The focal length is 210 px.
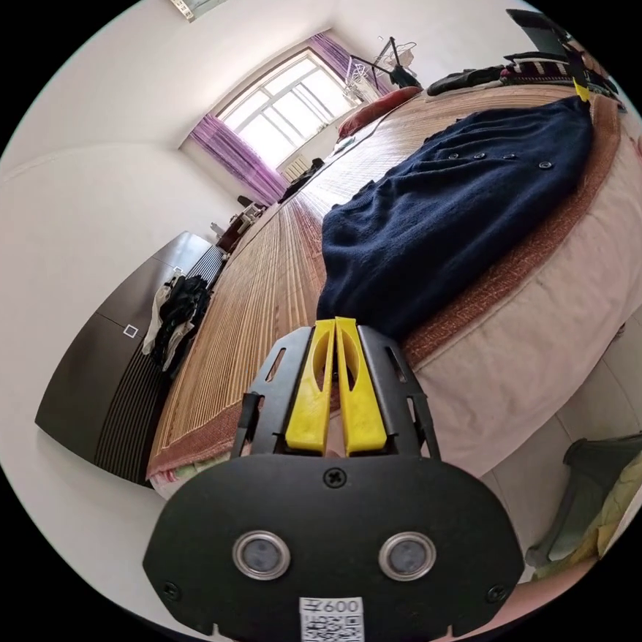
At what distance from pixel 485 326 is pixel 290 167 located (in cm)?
514.8

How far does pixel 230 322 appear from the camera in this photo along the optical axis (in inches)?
23.40

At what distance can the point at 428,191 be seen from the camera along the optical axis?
0.231 meters

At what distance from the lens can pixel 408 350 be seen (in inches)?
6.36

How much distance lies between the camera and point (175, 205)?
2.339m

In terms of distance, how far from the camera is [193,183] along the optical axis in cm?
297.7

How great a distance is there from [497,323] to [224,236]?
3.251m

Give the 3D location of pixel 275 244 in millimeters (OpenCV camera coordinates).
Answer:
(-178, -293, 758)

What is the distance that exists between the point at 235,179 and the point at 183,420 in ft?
16.547

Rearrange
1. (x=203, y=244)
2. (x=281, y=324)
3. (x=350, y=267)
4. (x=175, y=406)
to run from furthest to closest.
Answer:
(x=203, y=244) > (x=175, y=406) > (x=281, y=324) > (x=350, y=267)

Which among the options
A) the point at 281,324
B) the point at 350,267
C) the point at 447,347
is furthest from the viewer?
the point at 281,324

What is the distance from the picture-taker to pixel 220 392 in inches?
15.22

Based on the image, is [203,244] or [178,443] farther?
[203,244]

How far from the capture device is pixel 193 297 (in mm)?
1065

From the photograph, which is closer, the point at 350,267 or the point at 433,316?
the point at 433,316

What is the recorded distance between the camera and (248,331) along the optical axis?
44.5 centimetres

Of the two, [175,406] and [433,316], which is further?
[175,406]

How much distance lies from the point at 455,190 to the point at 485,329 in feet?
0.592

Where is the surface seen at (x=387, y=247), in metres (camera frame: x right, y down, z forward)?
(0.070, -0.077, 0.202)

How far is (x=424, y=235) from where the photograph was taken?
0.557 feet

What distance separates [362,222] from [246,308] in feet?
1.262

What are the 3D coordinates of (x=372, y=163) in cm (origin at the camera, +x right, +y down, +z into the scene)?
(16.9, -53.6, 57.0)

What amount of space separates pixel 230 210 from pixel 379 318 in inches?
181.36
